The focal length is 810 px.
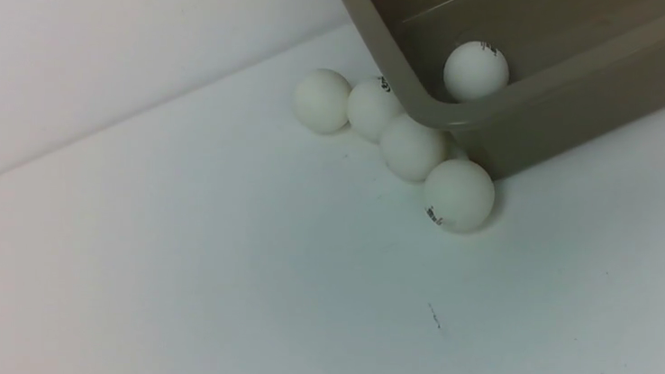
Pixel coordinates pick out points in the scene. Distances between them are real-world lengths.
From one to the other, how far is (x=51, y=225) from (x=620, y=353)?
35.8 centimetres

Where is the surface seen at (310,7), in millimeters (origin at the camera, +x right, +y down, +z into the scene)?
(-14, -123, 574)

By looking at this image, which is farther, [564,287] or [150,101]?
[150,101]

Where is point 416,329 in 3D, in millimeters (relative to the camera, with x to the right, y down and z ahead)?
(43, 74, 415)

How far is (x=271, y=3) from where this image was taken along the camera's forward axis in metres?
0.562

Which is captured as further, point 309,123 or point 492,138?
point 309,123

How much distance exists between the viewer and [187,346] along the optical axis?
0.447 metres

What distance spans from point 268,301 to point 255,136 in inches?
5.23

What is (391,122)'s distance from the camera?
477mm

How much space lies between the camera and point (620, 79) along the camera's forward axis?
400 millimetres

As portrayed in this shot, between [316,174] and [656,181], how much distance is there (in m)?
0.200

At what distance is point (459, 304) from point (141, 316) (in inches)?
7.15

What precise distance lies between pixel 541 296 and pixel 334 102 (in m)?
0.186

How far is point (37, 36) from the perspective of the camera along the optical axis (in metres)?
0.522

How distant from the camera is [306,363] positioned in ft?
1.375

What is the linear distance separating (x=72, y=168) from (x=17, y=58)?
0.264ft

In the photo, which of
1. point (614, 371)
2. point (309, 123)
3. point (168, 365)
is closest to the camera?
point (614, 371)

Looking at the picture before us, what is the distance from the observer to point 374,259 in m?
0.452

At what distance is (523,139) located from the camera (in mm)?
420

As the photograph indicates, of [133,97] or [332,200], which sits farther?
[133,97]

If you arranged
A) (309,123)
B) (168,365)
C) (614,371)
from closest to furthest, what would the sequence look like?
(614,371)
(168,365)
(309,123)

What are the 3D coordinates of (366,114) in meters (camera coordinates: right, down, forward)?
(0.020, -0.044, 0.492)

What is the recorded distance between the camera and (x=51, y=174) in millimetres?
570
